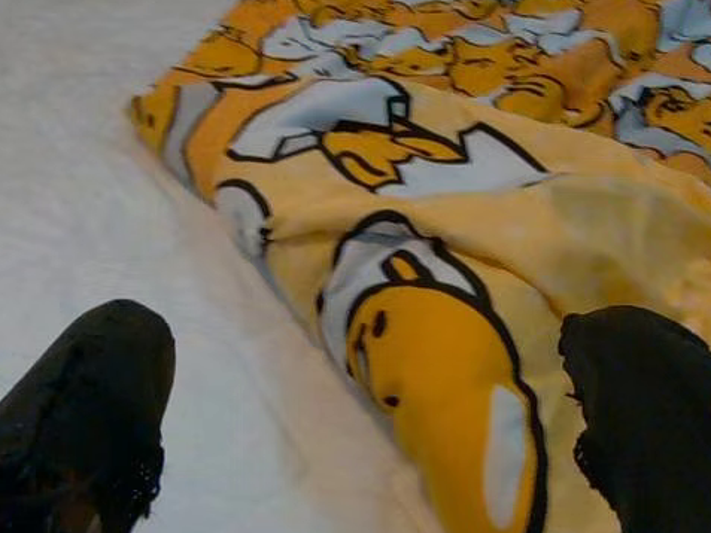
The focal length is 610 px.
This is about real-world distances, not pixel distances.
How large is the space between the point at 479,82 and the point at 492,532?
1.767 ft

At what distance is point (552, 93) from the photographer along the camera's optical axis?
567mm

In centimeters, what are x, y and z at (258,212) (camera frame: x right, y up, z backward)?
(-5.6, 3.1, -34.4)

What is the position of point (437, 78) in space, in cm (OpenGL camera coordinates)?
(8.5, 19.8, -64.2)

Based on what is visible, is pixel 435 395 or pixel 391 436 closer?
pixel 435 395

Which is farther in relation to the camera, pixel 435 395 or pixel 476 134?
pixel 476 134

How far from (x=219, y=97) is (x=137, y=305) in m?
0.40

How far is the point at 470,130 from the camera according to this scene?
0.42m

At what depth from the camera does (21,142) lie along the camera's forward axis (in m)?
0.54

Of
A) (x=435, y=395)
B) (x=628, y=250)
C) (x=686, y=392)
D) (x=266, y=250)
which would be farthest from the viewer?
(x=266, y=250)

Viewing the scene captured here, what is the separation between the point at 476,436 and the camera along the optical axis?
0.22 metres

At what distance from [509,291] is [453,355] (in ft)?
0.13

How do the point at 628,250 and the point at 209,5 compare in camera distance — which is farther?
the point at 209,5

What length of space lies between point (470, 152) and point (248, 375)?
8.43 inches

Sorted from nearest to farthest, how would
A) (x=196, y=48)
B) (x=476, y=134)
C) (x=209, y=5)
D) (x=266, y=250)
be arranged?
(x=266, y=250)
(x=476, y=134)
(x=196, y=48)
(x=209, y=5)

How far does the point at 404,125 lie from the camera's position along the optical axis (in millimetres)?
435

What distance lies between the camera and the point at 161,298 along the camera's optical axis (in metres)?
0.37

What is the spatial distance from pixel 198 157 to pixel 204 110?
0.05m

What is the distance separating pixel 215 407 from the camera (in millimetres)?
307

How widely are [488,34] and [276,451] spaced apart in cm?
64.0

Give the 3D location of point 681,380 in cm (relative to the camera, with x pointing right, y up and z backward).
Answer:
(4.0, -1.4, -7.7)

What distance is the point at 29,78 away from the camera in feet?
2.20

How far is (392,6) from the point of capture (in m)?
0.86
